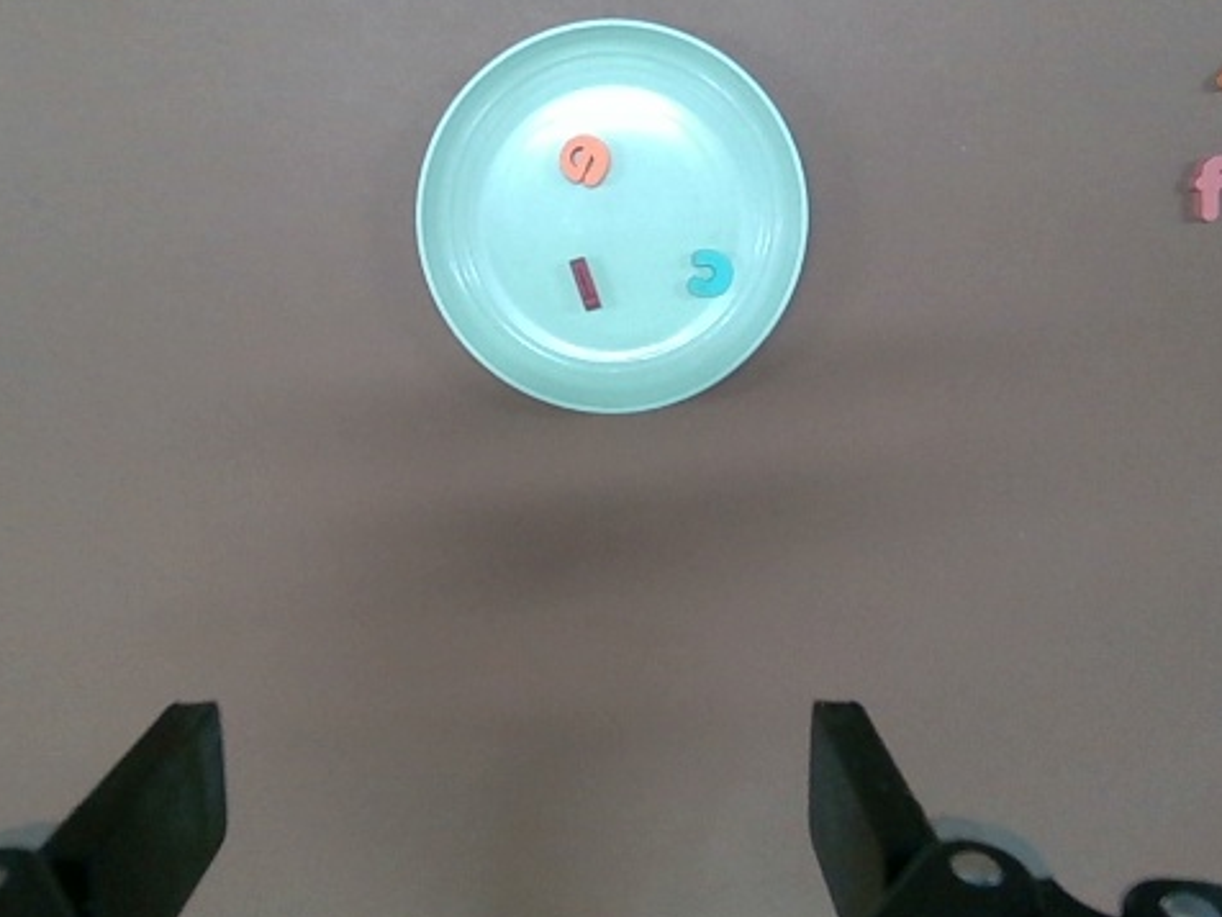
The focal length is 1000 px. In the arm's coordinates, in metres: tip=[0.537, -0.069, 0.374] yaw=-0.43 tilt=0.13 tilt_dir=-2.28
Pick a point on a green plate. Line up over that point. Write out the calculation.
Green plate: pixel (612, 296)
Where the gripper would land: (588, 316)
Offset right in the picture ~ 0.012 m
Offset up in the picture ~ 0.010 m
Picture right, in the arm's axes = (cos(yaw), sin(yaw)) = (cos(-0.43), sin(-0.43)) = (0.909, -0.417)
Picture up, in the arm's axes = (-sin(yaw), cos(yaw)) = (0.417, 0.909)
Move = offset right * picture right + offset up * picture up = 0.012 * (0.909, -0.417) + 0.010 * (0.417, 0.909) = (0.015, 0.004) m
Target = tip + move = (0.537, -0.069) + (0.015, 0.004) = (0.552, -0.065) m
Distance to move = sqrt(0.015**2 + 0.004**2) = 0.016 m
Already lined up (within 0.02 m)? 0.016 < 0.02, so yes
